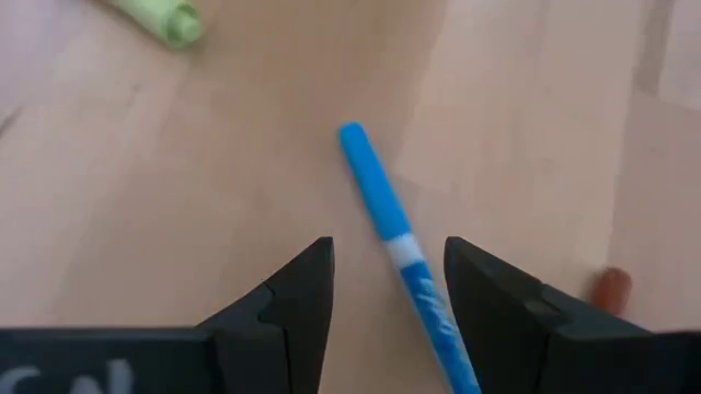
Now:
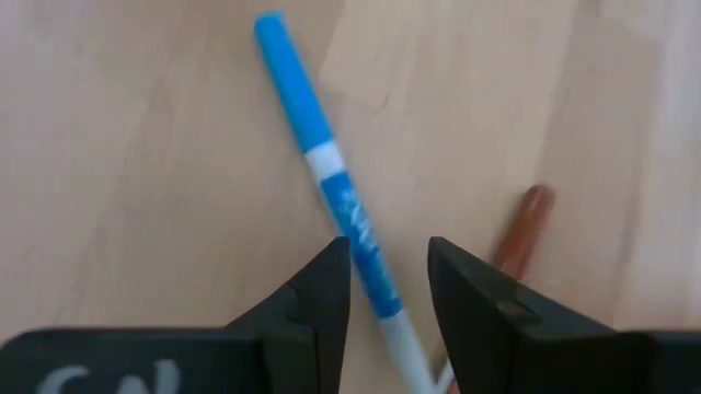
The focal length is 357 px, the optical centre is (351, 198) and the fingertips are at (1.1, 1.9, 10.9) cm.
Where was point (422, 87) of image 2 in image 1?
[488, 174]
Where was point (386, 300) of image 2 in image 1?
[466, 386]
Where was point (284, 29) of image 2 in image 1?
[364, 132]
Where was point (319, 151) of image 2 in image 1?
[397, 241]
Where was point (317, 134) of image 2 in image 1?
[395, 225]
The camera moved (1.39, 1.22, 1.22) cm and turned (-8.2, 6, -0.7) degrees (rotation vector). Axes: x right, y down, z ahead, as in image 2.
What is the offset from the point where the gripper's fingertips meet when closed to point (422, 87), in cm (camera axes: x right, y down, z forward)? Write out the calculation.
Same point in image 1: (488, 174)
Lens distortion: small
Corrected for the turn = (488, 174) rotated by (8.2, -6, 0.7) degrees = (449, 125)
Parallax in y = 125 - 87 = 38 px
Pixels from centre = 125 - 198 = -73 px
Depth = (focal length * move down - pixels from centre * move ahead) / parallax = (357 * 1.22 - (-73) * 1.22) / 38 = (435.54 - (-89.06)) / 38 = 524.6 / 38 = 13.8 cm
Right of the camera = (x - centre x) * depth / focal length = (422 - 351) * 13.8 / 357 = 2.7 cm
Down from the camera = (y - centre y) * depth / focal length = (87 - 198) * 13.8 / 357 = -4.3 cm
From the fingertips = (right, down, depth) - fingertips = (2.7, -4.3, 13.8) - (1.1, 1.9, 10.9) = (1.6, -6.2, 2.9) cm
Would closing now pinch that exact spot? no
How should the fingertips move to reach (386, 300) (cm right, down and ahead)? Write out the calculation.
Same point in image 1: (466, 386)
Lens distortion: small
Corrected for the turn = (466, 386) rotated by (8.2, -6, 0.7) degrees = (419, 322)
Parallax in x = 419 - 386 = 33 px
Pixels from centre = 419 - 351 = 68 px
Depth = (focal length * move right - pixels from centre * move ahead) / parallax = (357 * 1.39 - 68 * 1.22) / 33 = (496.23 - 82.96) / 33 = 413.27 / 33 = 12.5 cm
Right of the camera = (x - centre x) * depth / focal length = (386 - 351) * 12.5 / 357 = 1.2 cm
Down from the camera = (y - centre y) * depth / focal length = (300 - 198) * 12.5 / 357 = 3.6 cm
From the fingertips = (right, down, depth) - fingertips = (1.2, 3.6, 12.5) - (1.1, 1.9, 10.9) = (0.1, 1.7, 1.6) cm
Would closing now pinch that exact spot? no
